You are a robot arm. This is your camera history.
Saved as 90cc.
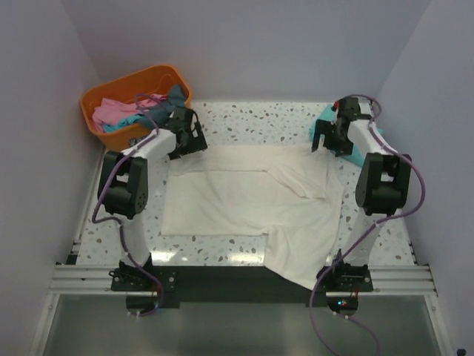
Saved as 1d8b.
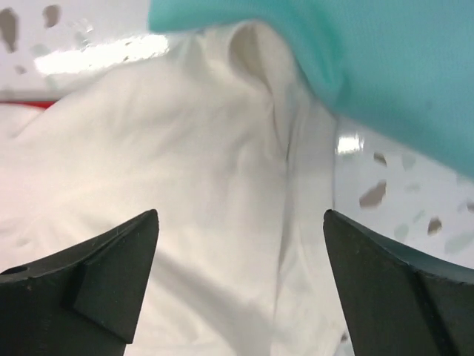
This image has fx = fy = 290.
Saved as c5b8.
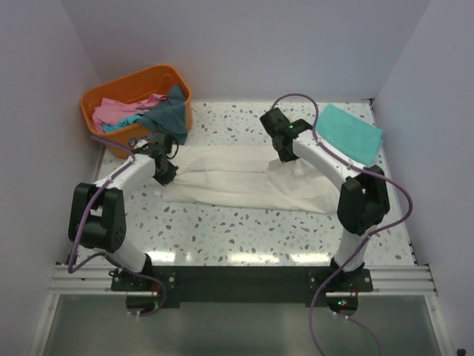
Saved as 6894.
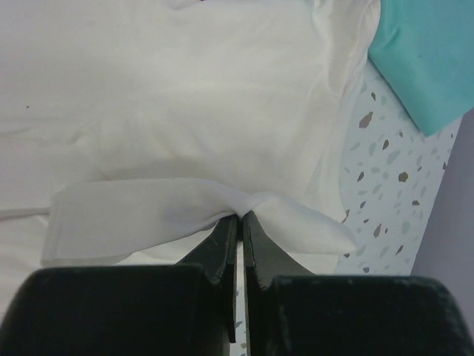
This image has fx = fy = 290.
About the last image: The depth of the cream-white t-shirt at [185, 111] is 24.2 cm.
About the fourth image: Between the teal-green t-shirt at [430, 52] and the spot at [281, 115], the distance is 16.2 cm.
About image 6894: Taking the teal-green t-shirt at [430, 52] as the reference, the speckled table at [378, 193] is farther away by 9.0 cm.
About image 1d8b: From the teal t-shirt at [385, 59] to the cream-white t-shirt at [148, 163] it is 15.9 cm.
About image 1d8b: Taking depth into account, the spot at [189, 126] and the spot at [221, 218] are 7.3 cm apart.
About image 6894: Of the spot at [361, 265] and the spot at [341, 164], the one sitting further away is the spot at [361, 265].
